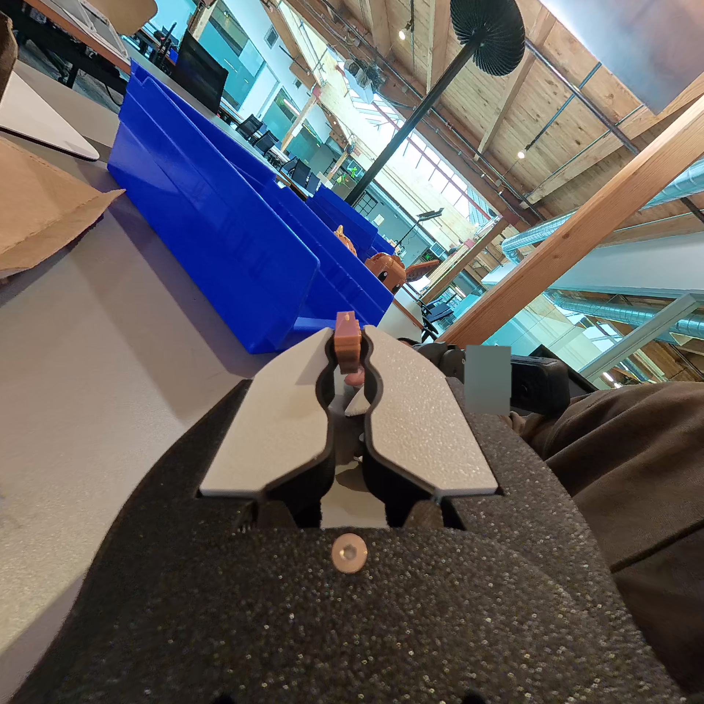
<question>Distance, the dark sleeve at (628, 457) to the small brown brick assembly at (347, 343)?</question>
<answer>34.0 centimeters.</answer>
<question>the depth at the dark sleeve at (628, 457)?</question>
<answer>28.8 centimeters.</answer>
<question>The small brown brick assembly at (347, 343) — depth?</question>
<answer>11.3 centimeters.</answer>
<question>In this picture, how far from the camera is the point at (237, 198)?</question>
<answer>23.3 centimeters.</answer>
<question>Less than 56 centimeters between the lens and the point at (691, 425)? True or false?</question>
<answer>True.</answer>
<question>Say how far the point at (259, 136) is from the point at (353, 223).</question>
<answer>513.2 centimeters.</answer>
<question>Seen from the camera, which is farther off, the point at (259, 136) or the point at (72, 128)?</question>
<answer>The point at (259, 136).</answer>
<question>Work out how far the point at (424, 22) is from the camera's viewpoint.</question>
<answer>407.1 centimeters.</answer>
